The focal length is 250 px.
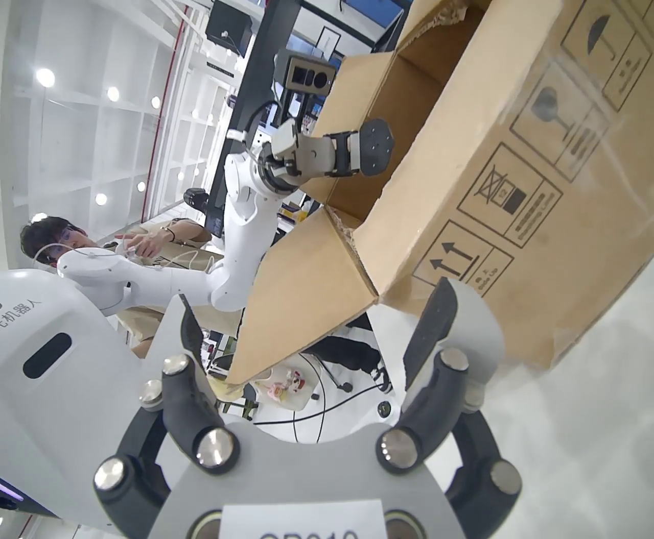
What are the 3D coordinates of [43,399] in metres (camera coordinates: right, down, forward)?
(-0.309, 0.140, 0.266)

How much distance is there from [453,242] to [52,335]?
0.45m

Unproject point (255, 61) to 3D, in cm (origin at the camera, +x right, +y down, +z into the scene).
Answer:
(-17.6, -62.9, 68.8)

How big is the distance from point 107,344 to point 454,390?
0.46m

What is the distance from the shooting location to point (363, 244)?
0.20 meters

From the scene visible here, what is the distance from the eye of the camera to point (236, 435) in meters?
0.06

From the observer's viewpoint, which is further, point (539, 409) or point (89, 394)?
point (89, 394)

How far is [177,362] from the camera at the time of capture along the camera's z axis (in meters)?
0.08

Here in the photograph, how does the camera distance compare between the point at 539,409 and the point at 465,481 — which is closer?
the point at 465,481

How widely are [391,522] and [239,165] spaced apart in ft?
1.36

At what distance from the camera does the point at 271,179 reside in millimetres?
349

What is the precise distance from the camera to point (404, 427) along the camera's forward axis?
6.2cm

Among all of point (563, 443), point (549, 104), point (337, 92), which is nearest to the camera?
point (549, 104)

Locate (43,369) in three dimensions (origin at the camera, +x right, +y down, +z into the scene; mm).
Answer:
(-320, 110, 277)

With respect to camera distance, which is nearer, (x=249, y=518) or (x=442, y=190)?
(x=249, y=518)

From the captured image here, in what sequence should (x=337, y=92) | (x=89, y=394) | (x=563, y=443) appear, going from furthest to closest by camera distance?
(x=337, y=92) → (x=89, y=394) → (x=563, y=443)

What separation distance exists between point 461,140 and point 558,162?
0.05 meters

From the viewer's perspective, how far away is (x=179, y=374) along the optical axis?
0.08 metres

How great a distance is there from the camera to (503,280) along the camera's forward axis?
0.497 ft

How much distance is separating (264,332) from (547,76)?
241 millimetres

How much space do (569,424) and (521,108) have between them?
0.661ft

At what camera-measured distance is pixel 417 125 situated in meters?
0.36

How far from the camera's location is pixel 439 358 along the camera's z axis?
7.5 cm
